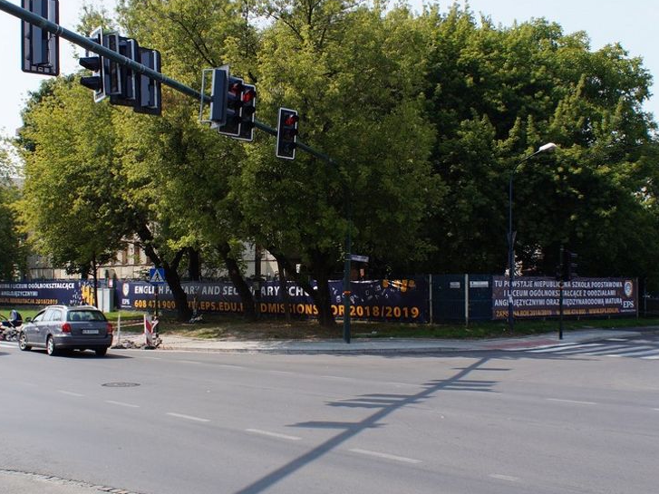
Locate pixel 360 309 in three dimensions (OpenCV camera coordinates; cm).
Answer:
(149, 302, 3630)

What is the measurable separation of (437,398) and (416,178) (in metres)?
15.4

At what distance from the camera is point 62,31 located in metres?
10.6

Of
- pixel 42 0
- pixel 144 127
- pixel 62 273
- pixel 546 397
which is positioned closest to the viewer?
pixel 42 0

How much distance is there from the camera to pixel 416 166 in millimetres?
28305

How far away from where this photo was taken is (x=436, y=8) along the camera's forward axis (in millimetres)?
41213

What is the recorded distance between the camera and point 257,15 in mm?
30373

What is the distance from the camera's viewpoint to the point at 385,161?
1046 inches

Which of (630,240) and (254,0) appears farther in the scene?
(630,240)

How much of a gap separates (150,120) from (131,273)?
33.7 m

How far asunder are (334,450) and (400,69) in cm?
2143

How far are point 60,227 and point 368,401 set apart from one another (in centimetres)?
2569

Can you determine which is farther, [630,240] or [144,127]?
[630,240]

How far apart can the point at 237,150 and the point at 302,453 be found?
1945 centimetres

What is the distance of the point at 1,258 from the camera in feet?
190

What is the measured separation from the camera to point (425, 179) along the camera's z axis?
28.9 metres

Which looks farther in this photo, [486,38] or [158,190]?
[486,38]

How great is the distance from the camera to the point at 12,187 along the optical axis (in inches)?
2411

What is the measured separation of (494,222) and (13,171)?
43208mm

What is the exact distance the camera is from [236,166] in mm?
27263

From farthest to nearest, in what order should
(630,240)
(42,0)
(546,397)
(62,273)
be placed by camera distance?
(62,273), (630,240), (546,397), (42,0)

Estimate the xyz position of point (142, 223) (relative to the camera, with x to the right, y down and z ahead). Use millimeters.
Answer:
(-9049, -1143, 36448)

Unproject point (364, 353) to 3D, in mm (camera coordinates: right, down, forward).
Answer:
(1202, 3639, 25536)
